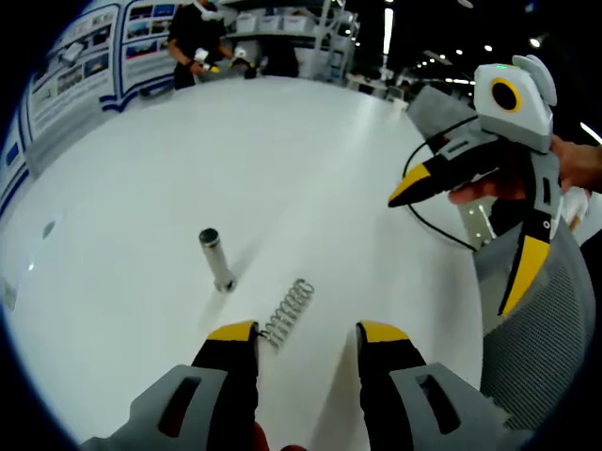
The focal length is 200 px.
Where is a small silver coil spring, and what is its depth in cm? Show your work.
Location: (283, 319)
Edges: (278, 306), (297, 319)
Apparent span = sqrt((297 - 278)**2 + (319 - 306)**2) = 23 px
Real span ~ 1.6 cm
Distance = focal length * real span / apparent span = 200 * 1.6 / 23 = 13.9 cm
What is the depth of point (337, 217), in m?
0.207
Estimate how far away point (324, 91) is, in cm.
82.0
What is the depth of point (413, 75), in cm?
364.7
